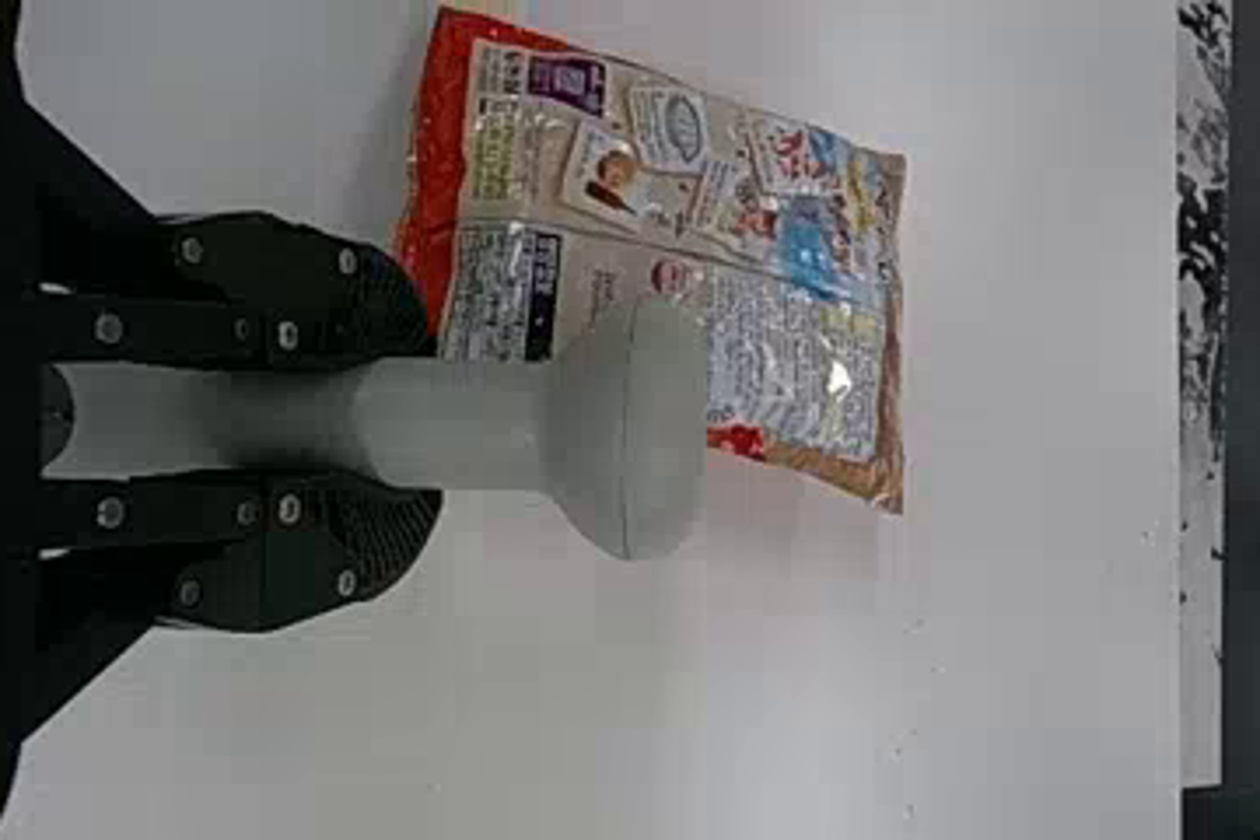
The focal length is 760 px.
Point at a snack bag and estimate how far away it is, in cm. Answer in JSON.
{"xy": [610, 187], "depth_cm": 27.4}
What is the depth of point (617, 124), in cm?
28.5
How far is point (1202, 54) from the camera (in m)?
1.853
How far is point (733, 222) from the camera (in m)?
0.292
